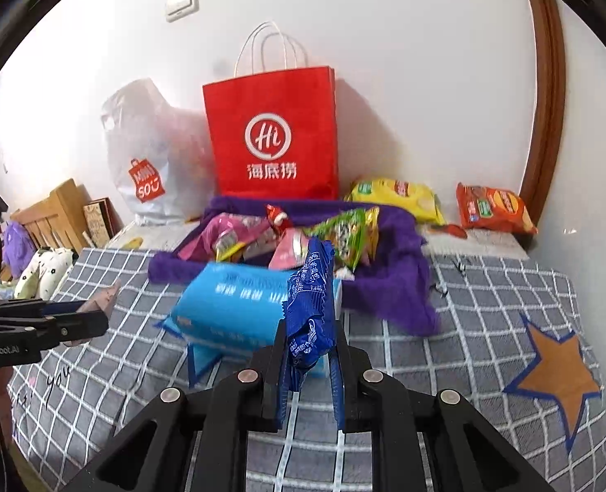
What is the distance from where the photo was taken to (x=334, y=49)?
377mm

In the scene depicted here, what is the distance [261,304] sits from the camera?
0.714 ft

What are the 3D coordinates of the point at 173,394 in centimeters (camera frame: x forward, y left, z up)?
(6.4, 4.3, -4.7)

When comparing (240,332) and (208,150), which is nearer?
(240,332)

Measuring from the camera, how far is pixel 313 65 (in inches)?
15.95

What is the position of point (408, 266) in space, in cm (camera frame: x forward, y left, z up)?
(28.1, -12.4, -2.3)

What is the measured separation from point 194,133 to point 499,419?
67.2cm

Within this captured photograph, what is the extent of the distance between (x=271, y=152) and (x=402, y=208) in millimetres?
246

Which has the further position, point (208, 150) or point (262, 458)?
point (208, 150)

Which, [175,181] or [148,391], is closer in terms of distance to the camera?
[148,391]

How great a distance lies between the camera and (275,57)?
15.87 inches

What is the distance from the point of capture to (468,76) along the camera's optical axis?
340mm

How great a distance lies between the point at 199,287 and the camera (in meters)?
0.242

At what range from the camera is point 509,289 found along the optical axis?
27.0 centimetres

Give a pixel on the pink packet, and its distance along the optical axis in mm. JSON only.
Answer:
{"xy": [108, 296], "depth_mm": 146}

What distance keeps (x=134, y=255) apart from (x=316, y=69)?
1.444ft

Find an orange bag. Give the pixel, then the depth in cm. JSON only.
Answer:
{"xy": [494, 208], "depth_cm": 40.6}

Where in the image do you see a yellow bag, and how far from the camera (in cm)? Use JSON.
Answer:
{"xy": [400, 197], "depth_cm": 43.9}

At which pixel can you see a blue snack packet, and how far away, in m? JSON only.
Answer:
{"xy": [309, 308], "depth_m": 0.094}

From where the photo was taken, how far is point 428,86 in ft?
1.253

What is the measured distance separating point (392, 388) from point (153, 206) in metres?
0.560
